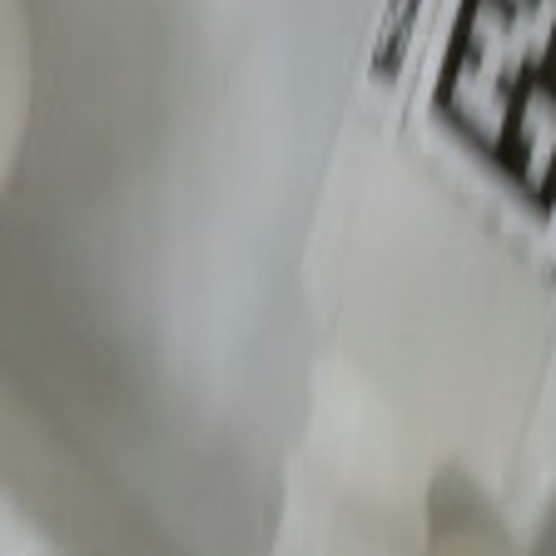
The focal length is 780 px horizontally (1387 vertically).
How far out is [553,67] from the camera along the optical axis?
11.1cm

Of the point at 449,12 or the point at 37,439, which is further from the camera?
the point at 37,439

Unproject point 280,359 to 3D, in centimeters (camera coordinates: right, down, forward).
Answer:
(0.0, 0.8, 14.1)

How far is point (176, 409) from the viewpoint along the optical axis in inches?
5.51

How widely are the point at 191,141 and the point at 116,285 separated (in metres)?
0.019

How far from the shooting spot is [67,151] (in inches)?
5.25

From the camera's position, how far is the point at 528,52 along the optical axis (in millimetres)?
111

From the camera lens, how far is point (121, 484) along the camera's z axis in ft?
0.460

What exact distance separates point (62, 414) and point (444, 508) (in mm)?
71

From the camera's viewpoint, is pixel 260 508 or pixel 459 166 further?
pixel 260 508

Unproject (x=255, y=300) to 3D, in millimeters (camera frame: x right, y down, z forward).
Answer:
(-4, 2, 139)

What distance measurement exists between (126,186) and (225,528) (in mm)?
39

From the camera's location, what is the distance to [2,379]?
135 mm

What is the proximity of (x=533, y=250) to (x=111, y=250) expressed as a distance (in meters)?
0.069

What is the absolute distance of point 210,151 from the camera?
0.136 m

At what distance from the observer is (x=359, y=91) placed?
135mm

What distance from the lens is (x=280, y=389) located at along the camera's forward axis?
0.141m

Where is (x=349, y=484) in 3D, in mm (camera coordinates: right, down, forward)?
(13, 21, 142)

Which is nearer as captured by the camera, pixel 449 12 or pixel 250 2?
pixel 449 12

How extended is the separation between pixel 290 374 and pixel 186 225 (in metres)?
0.024
